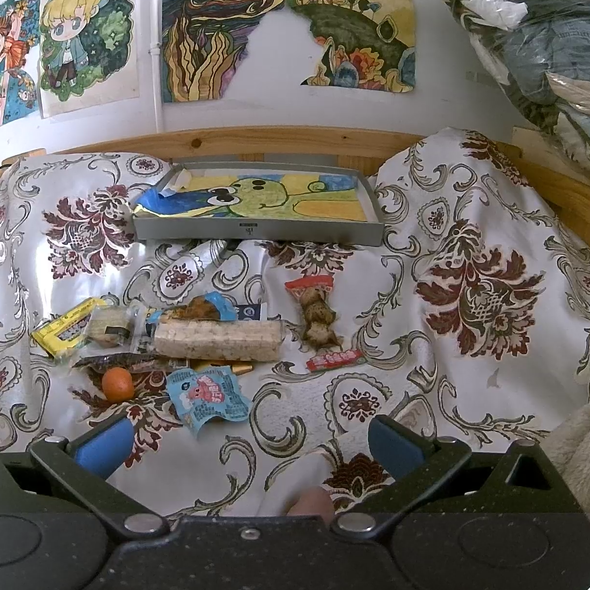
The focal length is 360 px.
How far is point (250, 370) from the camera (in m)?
0.374
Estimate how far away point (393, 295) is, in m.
0.424
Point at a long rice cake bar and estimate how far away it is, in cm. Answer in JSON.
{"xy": [216, 340], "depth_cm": 35.7}
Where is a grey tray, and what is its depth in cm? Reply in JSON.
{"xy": [257, 232], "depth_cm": 48.1}
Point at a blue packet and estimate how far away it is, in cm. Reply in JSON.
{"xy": [208, 392], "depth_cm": 31.4}
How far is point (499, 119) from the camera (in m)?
0.566
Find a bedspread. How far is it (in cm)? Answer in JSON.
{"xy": [465, 268], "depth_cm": 34.2}
